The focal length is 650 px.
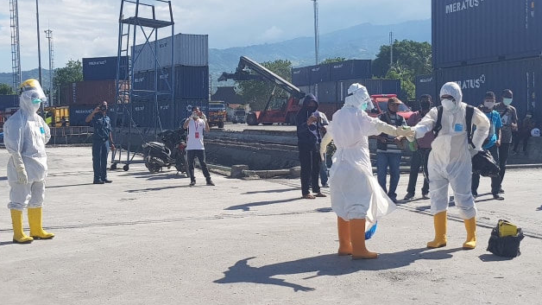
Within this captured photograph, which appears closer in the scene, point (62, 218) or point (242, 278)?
point (242, 278)

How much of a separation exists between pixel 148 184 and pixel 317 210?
6096 millimetres

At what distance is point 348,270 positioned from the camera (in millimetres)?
6653

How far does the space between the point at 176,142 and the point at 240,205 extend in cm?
652

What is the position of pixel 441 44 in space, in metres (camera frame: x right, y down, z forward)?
(7.06, -4.47, 26.91)

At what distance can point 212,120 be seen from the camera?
166 feet

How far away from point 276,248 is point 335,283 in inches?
67.0

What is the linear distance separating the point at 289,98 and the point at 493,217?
134 feet

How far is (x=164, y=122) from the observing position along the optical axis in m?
38.4

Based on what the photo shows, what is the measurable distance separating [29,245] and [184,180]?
328 inches

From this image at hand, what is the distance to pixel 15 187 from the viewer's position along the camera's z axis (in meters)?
8.35

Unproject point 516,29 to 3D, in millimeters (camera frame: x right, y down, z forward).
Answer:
(8683, -4334, 22982)

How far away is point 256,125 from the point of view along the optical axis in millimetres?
54569

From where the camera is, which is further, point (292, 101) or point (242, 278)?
point (292, 101)

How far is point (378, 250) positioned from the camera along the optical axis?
7582 mm

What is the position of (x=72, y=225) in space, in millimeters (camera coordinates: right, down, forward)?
(-2994, 1091, 9783)

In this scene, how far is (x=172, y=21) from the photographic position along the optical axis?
20184 mm

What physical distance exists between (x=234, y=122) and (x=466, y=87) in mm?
47096

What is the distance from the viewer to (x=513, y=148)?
22.2m

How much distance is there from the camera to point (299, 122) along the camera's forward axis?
486 inches

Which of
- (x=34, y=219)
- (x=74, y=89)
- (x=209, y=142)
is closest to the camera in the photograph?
(x=34, y=219)

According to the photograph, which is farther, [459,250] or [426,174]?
[426,174]

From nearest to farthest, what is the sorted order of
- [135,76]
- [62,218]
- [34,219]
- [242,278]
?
[242,278]
[34,219]
[62,218]
[135,76]
